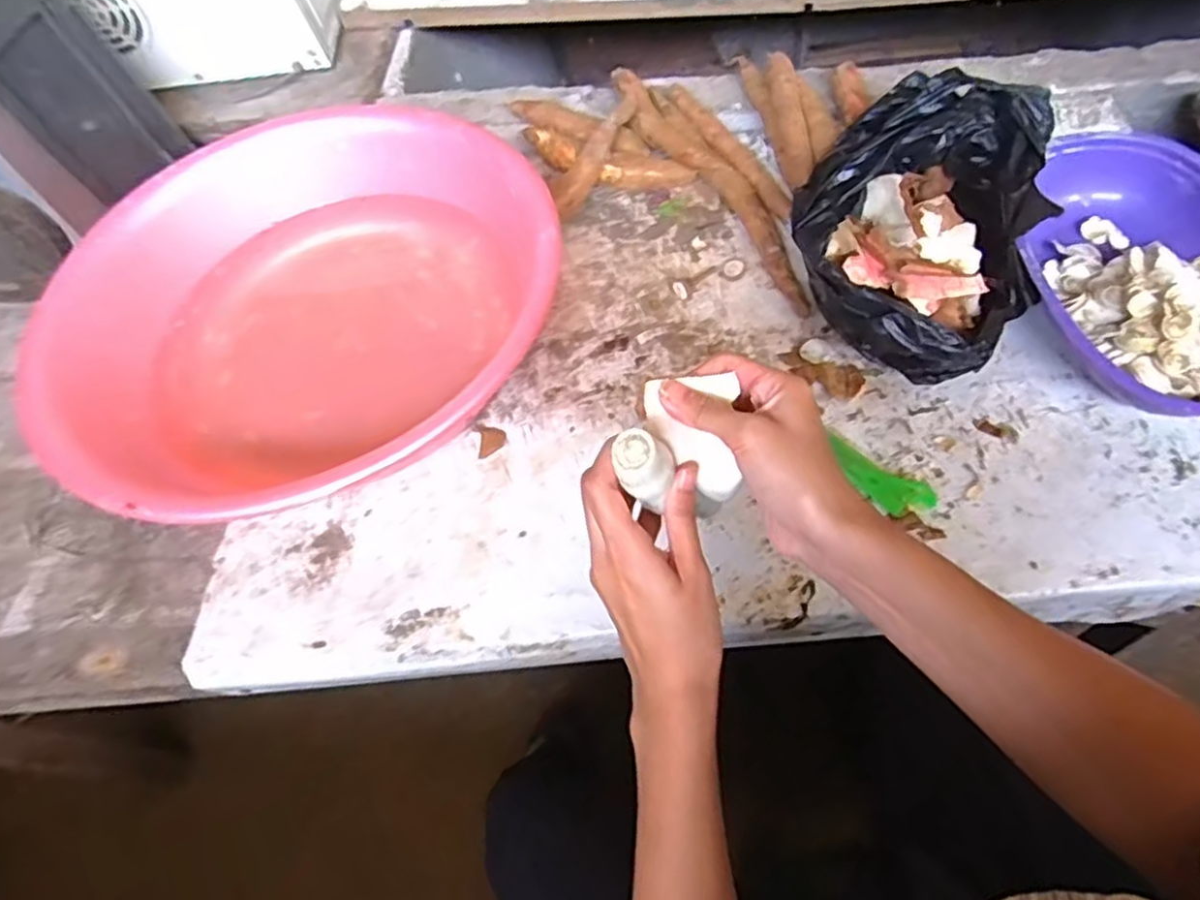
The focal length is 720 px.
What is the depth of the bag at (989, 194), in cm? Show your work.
Endpoints: (921, 71), (921, 384)
Actual span ≈ 28.1 cm
Apparent span = 384 - 71 = 313 px
Distance from the camera = focal length · actual span / apparent span = 720 · 28.1 / 313 = 64.6 cm
